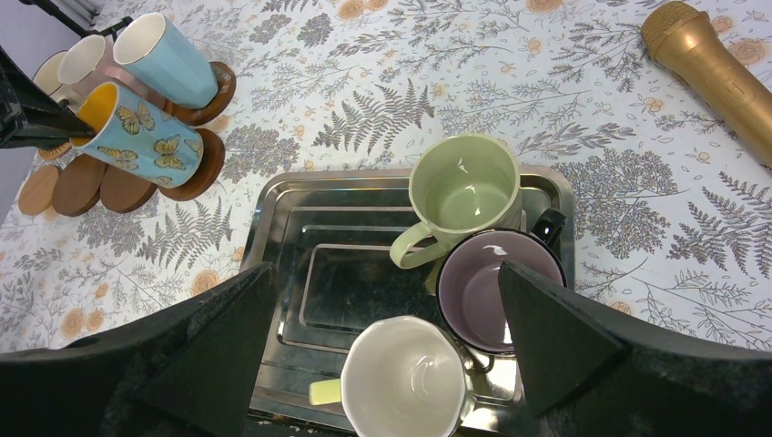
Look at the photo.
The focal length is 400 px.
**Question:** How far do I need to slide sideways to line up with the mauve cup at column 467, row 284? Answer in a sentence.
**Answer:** The sideways correction needed to align the end effector with the mauve cup at column 467, row 284 is 6.1 cm right.

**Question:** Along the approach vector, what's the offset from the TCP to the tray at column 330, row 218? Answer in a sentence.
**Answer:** Along the gripper's pointing direction, the tray at column 330, row 218 lies ahead of the fingertips by 20.7 cm.

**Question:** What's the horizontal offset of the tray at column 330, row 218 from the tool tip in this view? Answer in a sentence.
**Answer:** Lining my fingers up with the tray at column 330, row 218 takes a sideways move of 6.6 cm left.

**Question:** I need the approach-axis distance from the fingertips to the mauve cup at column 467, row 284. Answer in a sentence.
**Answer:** The mauve cup at column 467, row 284 lies ahead of the gripper tips, along the gripper axis, by 7.9 cm.

